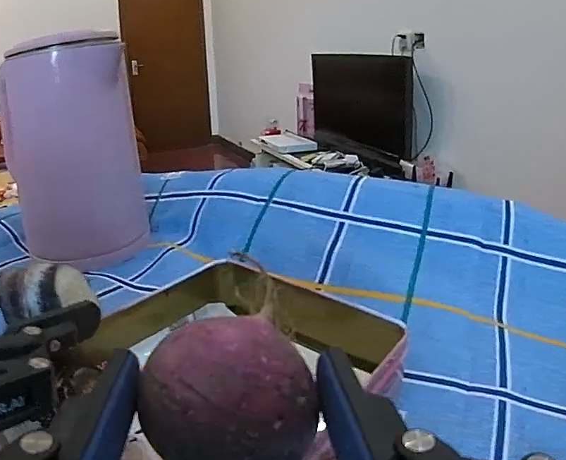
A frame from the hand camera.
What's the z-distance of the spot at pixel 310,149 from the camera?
The camera is 234.9 centimetres from the spot at pixel 310,149.

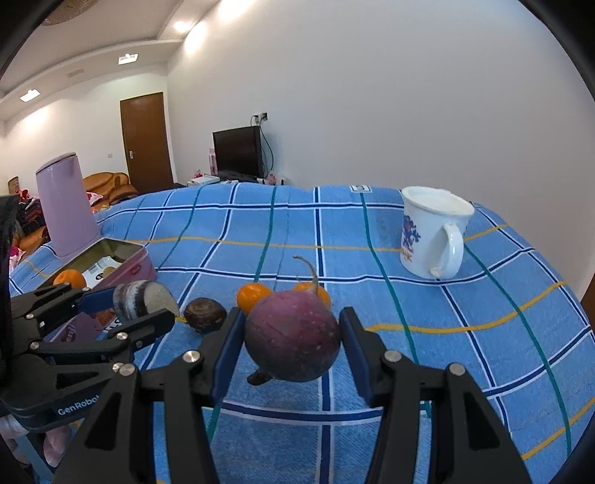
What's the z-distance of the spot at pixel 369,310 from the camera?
The camera is 20.6 centimetres from the spot at pixel 369,310.

